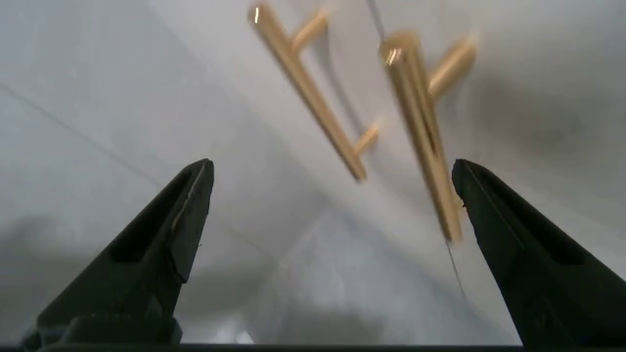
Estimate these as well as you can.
What depth does the camera see the point at (167, 163) at (cm)? Tell me briefly.

Close to 59.0 centimetres.

What depth does the camera see the point at (380, 16) at (cm)? Tell me briefly.

Close to 14.9 centimetres.

What depth does the camera see the point at (405, 272) at (cm)? Tell me briefly.

Close to 73.4 centimetres.

What depth does the camera see the point at (481, 92) at (cm)? Tell me briefly.

Close to 14.2 centimetres.

What depth does the camera see the point at (288, 50) at (cm)? Tell me briefly.

Close to 16.6 centimetres.

What depth does the camera see the point at (401, 236) at (cm)? Tell me briefly.

Close to 56.4 centimetres.

Work out how far the point at (339, 229) is from the camera's viewpoint. In cm, please. Tell me briefly.

The point at (339, 229) sits about 86.7 centimetres away.

Measure how far the point at (339, 229) and the point at (481, 92) are from each other. In cm, please. Tell me briefly.

Roughly 74.8 centimetres.

